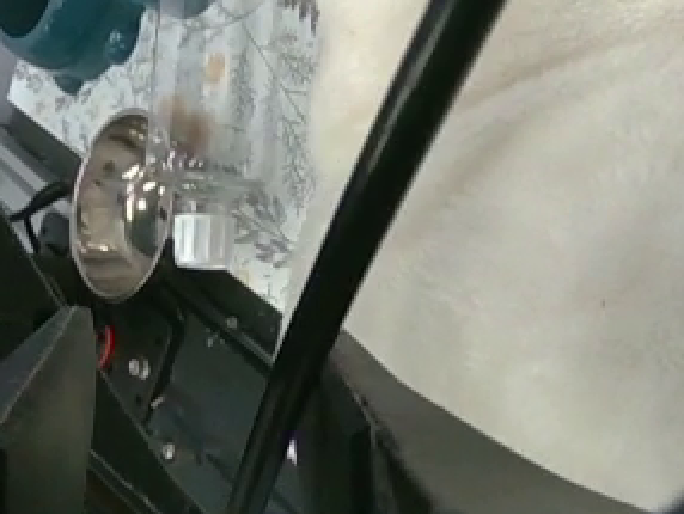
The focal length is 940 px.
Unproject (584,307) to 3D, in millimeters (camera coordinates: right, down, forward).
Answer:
(59, 12, 243)

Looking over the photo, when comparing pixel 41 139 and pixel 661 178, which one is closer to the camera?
pixel 661 178

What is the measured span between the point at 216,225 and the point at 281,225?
0.122ft

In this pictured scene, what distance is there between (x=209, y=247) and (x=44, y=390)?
14.66 inches

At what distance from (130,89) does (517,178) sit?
0.41 metres

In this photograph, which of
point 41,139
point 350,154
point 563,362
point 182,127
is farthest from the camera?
point 41,139

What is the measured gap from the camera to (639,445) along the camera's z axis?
0.23 meters

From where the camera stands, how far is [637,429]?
232mm

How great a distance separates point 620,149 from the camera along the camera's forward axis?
261 millimetres

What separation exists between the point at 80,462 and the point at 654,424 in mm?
148

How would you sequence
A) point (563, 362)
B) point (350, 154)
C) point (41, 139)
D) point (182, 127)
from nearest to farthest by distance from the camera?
point (563, 362)
point (350, 154)
point (182, 127)
point (41, 139)

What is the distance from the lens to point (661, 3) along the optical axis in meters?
0.28

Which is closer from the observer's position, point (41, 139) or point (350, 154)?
point (350, 154)

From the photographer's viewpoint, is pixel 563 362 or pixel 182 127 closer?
pixel 563 362

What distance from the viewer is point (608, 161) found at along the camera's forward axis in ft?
0.85

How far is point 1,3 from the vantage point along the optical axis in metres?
0.67

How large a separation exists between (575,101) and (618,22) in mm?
28

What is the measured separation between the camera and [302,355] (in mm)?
116

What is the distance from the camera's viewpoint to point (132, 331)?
0.58 metres

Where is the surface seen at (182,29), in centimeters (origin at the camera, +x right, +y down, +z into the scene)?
(-10.0, -14.2, 57.2)

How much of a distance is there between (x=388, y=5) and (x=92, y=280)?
333 millimetres

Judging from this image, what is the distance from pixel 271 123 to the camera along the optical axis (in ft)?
1.69

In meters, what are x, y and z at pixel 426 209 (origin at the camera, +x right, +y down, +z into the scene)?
(0.025, -0.015, 0.292)
